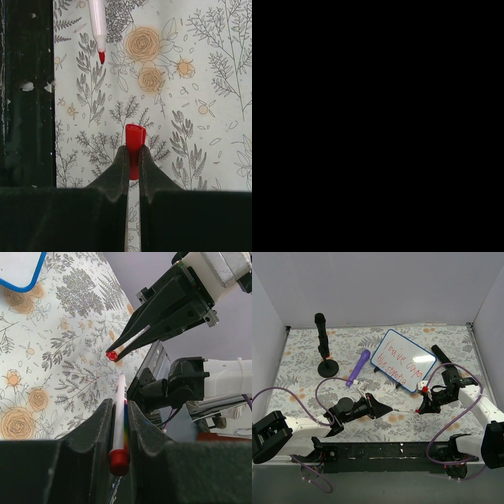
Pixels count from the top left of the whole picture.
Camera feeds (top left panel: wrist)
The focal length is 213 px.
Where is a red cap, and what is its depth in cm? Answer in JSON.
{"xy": [135, 136], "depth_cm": 13.9}
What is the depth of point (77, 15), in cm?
25.1
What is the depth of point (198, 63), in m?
0.224
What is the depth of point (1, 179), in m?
0.255
